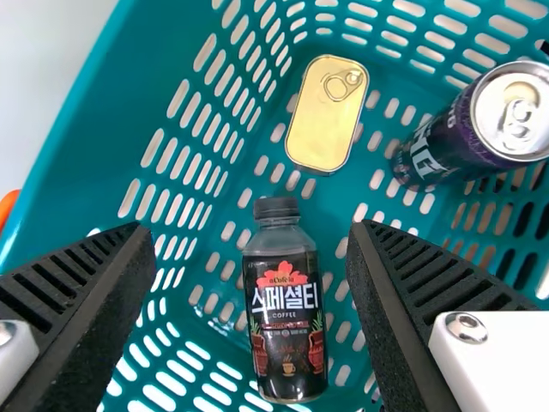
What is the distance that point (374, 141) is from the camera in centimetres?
33.3

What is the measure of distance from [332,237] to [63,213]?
0.235 m

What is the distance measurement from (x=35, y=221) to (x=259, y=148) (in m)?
0.224

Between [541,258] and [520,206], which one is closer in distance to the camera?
[541,258]

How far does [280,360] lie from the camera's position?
0.841ft

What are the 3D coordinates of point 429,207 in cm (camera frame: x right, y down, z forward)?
(15.0, 0.6, 32.2)

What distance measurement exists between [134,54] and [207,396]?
0.790 feet

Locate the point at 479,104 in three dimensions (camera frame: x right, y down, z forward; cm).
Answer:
(11.1, -5.2, 18.0)

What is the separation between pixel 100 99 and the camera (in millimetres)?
148

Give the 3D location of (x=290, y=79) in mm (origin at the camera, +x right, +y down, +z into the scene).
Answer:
(16, -123, 340)

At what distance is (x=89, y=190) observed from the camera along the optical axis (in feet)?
0.544

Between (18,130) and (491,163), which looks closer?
(491,163)

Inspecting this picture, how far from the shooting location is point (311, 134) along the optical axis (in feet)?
0.948

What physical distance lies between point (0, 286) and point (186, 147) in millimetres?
166

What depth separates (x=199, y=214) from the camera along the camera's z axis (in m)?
0.294

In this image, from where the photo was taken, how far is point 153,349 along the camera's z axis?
269 millimetres

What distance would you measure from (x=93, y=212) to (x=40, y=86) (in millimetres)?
225

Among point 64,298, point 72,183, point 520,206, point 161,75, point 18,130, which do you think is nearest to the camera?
point 64,298

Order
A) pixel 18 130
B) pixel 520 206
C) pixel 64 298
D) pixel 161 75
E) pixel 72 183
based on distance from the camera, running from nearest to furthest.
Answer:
pixel 64 298, pixel 72 183, pixel 161 75, pixel 520 206, pixel 18 130

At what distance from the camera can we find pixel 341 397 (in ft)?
1.014

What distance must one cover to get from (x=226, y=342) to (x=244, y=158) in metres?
0.181

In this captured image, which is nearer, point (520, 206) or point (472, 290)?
point (472, 290)

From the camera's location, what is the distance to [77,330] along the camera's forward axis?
0.235 feet
